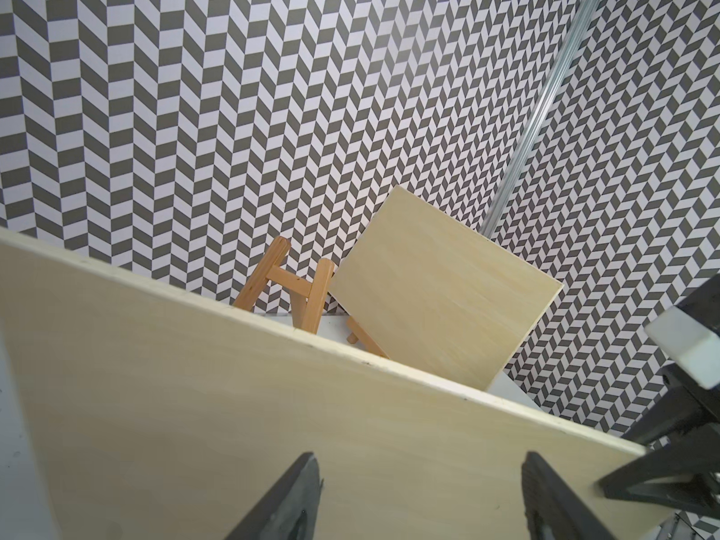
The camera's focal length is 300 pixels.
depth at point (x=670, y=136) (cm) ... 58.5
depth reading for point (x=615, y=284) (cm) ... 65.7
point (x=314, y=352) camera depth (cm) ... 13.4
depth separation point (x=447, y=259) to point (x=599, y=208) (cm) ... 19.2
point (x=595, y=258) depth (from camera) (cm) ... 69.7
